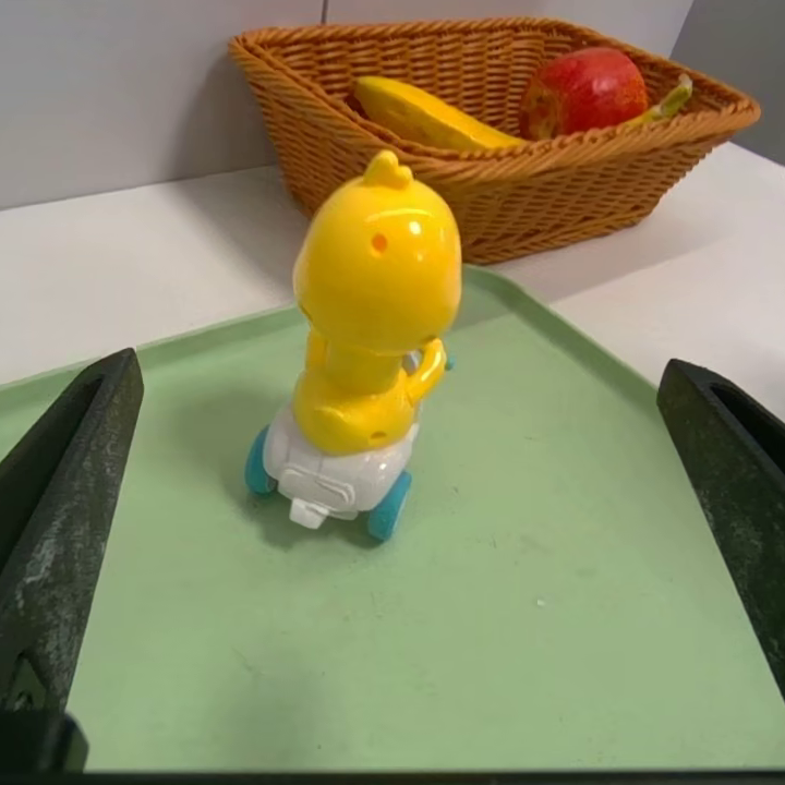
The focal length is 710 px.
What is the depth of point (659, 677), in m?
0.22
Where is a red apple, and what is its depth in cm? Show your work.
Pixel: (586, 94)
Edges: (522, 102), (642, 78)
Span in pixels = √((642 - 522)² + (102 - 78)²) = 122 px
Real span ≈ 7.4 cm
Distance = focal length × real span / span in pixels = 710 × 7.4 / 122 = 43.1 cm
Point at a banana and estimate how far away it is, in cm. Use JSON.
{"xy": [406, 110], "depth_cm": 43.2}
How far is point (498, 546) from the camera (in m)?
0.26
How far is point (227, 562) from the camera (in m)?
0.24
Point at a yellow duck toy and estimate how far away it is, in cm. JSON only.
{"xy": [376, 274], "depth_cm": 19.4}
